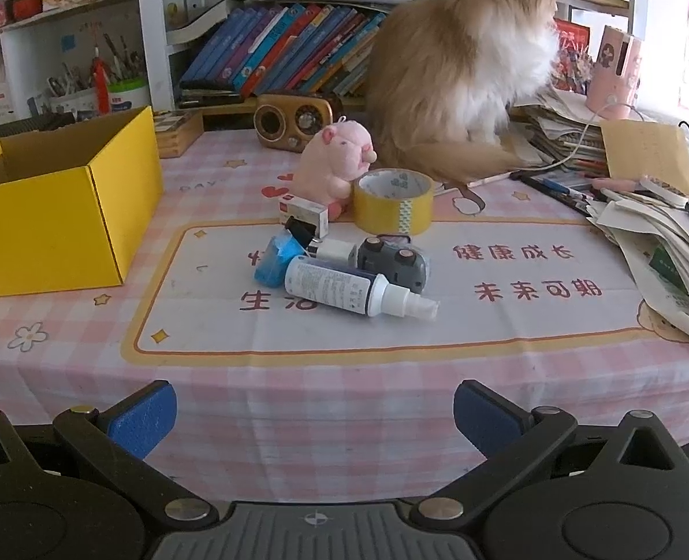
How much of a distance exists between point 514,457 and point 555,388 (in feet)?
0.814

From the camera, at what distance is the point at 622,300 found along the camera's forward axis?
1.148 ft

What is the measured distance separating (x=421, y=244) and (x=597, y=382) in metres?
0.212

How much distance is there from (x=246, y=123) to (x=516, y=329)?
2.097 ft

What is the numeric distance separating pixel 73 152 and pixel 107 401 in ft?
1.137

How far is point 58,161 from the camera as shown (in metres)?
0.449

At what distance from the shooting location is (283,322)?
32.1 centimetres

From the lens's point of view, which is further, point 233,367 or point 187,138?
point 187,138

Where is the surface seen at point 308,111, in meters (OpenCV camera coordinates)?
(-0.049, -0.237, 0.576)

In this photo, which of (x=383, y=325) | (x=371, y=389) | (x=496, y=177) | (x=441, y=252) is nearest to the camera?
(x=371, y=389)

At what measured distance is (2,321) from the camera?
302 millimetres

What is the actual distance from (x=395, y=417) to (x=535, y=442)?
0.222 meters

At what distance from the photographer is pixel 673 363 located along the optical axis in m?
0.283

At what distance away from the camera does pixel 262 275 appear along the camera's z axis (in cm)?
34.8

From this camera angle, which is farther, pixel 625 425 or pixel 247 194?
pixel 247 194

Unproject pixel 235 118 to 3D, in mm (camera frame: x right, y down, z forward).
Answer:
(-203, -307, 761)

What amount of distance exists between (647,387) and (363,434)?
241mm

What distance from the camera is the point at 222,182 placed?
0.534 metres

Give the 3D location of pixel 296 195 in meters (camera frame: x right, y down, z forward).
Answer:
(-0.050, -0.090, 0.450)

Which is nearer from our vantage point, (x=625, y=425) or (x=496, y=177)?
(x=625, y=425)

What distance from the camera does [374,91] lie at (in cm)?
59.9

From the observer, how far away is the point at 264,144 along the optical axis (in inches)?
24.98

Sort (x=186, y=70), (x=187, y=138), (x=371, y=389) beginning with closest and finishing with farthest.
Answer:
(x=371, y=389), (x=187, y=138), (x=186, y=70)
